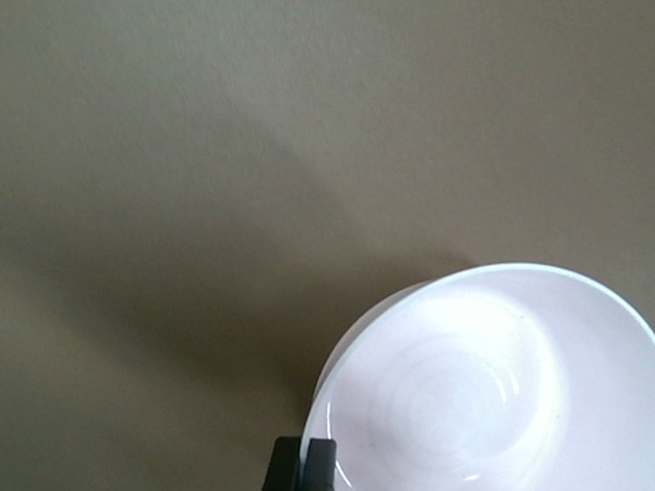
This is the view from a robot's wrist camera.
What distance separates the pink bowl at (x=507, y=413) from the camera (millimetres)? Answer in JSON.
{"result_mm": 209}
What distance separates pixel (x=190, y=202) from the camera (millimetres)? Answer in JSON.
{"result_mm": 240}
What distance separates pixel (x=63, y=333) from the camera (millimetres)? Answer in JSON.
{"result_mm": 240}
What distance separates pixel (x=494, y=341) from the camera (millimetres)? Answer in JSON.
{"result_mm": 205}
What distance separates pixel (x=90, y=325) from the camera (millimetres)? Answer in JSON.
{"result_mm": 242}
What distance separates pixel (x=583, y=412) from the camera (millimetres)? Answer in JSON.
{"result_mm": 194}
